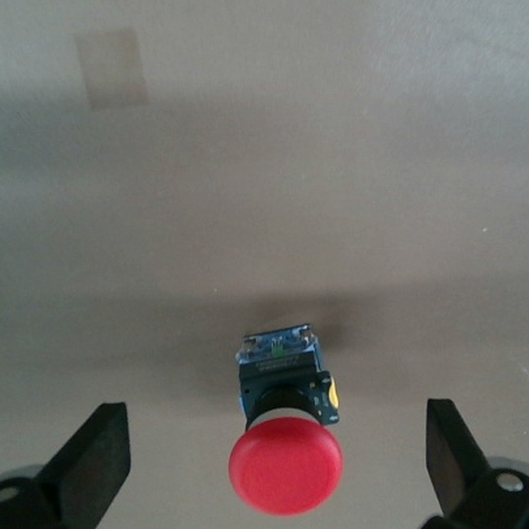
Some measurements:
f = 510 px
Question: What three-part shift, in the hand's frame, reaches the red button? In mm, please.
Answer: right 2, down 18 and forward 1

